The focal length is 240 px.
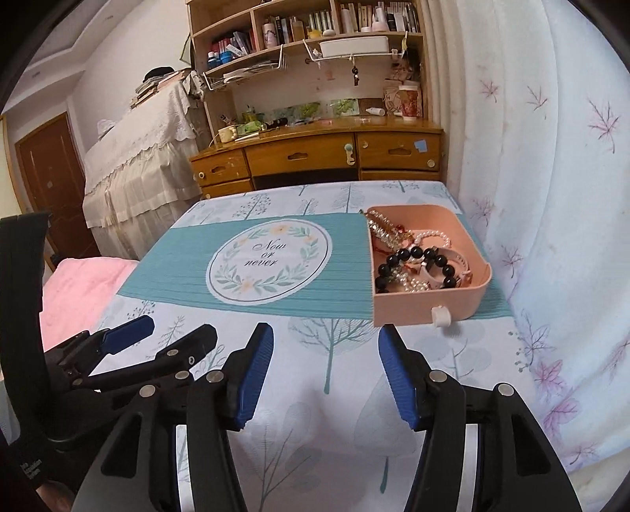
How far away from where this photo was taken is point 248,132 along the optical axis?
1178mm

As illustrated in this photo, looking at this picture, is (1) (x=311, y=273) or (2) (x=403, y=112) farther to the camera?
(2) (x=403, y=112)

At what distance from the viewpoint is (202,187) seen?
3.708 ft

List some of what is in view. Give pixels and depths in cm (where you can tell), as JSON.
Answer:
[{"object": "table", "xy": [315, 394], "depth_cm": 19.9}, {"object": "gold-coloured chain", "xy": [380, 226]}, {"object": "wooden desk", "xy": [315, 156], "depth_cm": 93.0}, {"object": "leaf-printed white curtain", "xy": [551, 177]}, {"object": "white pearl strand", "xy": [431, 233]}, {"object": "black bead bracelet", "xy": [409, 259]}]

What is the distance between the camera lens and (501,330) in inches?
8.11

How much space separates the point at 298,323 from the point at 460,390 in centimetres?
21.1

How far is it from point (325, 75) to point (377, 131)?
70.6 centimetres

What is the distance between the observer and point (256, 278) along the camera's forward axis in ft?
1.083

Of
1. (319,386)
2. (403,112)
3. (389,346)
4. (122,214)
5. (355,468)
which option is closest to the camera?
(389,346)

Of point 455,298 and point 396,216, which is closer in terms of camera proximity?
point 455,298

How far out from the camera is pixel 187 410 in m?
0.057

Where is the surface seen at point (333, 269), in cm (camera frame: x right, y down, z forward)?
(1.2, -0.2, 32.1)

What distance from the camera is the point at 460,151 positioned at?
0.652 metres

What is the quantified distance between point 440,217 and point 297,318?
0.834 ft

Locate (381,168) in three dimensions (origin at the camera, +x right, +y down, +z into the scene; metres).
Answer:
(0.231, -0.421, 0.907)

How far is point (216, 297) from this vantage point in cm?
31.3

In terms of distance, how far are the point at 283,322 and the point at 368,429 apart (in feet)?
0.489

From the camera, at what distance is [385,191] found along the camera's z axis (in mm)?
483
